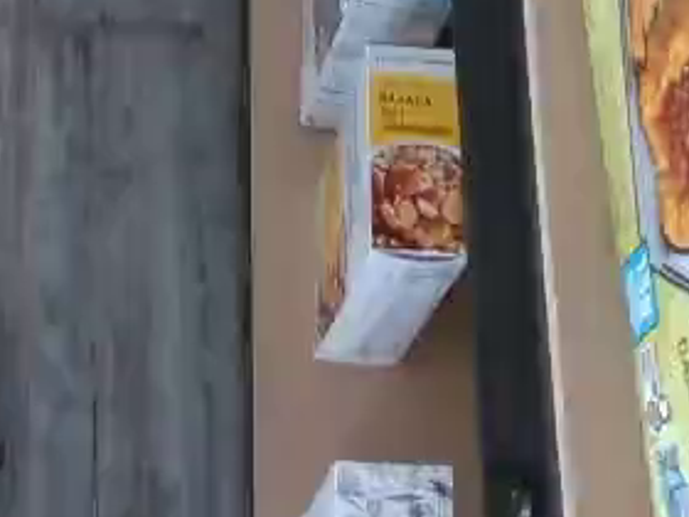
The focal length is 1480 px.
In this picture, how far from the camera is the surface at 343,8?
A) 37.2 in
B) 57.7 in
A) 37.2 in
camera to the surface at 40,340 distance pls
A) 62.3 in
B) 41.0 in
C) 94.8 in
B) 41.0 in
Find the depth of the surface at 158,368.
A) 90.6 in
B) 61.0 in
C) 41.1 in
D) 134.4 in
C) 41.1 in
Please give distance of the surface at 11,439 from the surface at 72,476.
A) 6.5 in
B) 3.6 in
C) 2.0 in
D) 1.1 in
C) 2.0 in
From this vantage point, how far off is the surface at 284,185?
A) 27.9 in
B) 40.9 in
B) 40.9 in
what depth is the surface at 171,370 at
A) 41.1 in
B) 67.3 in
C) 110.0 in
A) 41.1 in
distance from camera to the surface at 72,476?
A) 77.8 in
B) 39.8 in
B) 39.8 in
